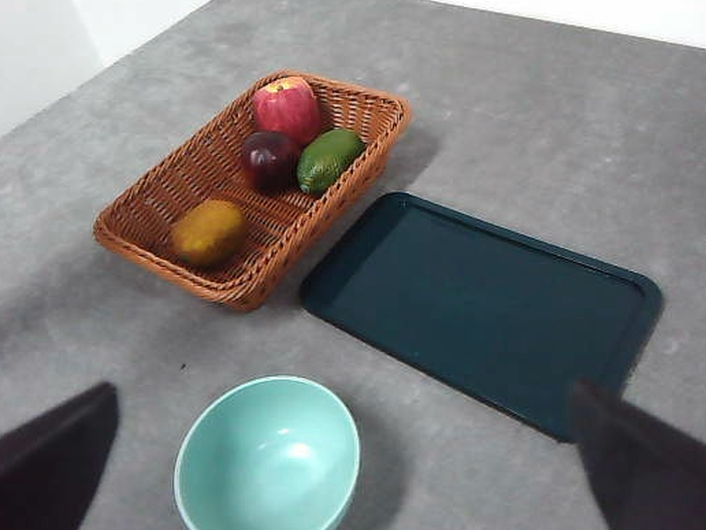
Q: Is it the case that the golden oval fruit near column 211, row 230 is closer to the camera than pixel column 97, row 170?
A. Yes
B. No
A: A
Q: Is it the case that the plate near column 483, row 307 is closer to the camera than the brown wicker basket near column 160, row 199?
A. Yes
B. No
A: A
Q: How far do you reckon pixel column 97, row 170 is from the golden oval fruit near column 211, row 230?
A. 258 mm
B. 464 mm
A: A
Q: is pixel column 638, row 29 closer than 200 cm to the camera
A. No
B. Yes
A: B
